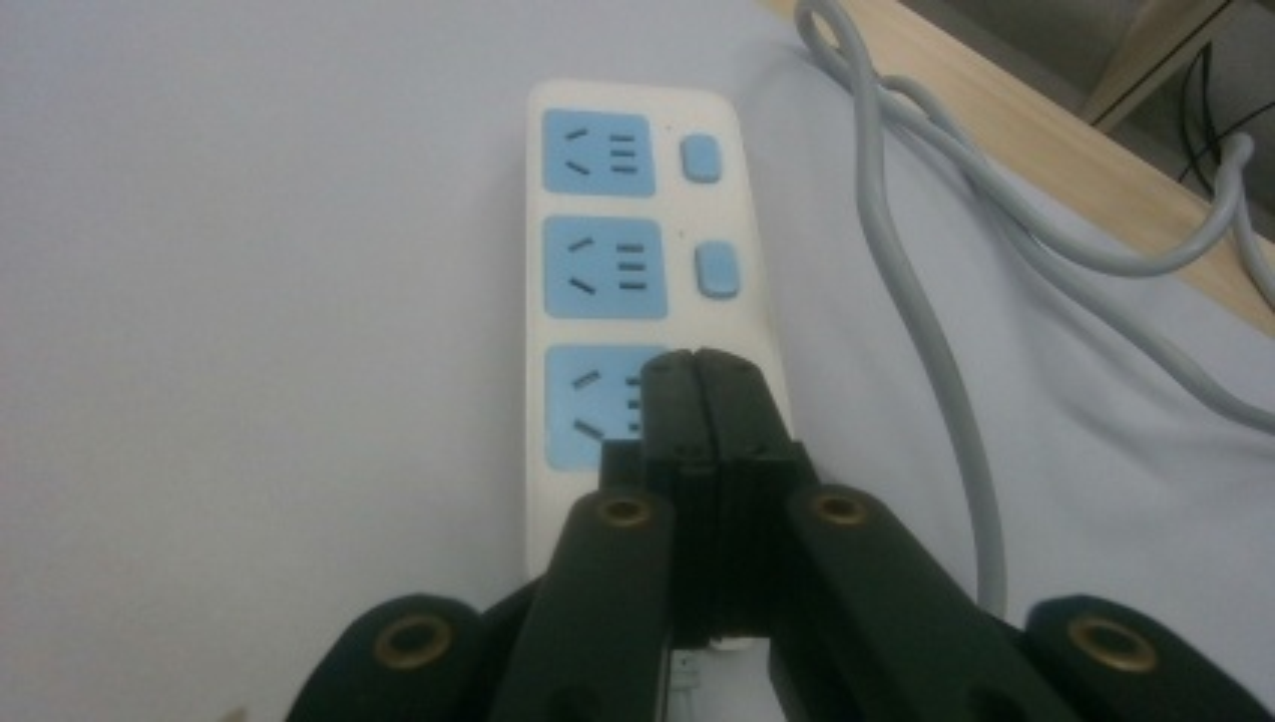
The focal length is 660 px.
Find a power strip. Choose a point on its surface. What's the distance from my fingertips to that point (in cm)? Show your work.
Where the fingertips would meet: pixel (688, 399), depth ≈ 11.2 cm
Power strip: pixel (645, 245), depth ≈ 19.1 cm
Forward = object depth - fingertip depth = 19.1 - 11.2 = 7.9 cm
Right of the fingertips ≈ -0.6 cm
Down from the fingertips ≈ -4.0 cm
Total distance = √(forward² + right² + down²) = √(7.9² + (-0.6)² + (-4.0)²) = 8.9 cm
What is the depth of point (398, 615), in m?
0.060
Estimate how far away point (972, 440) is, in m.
0.165
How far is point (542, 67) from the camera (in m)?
0.254
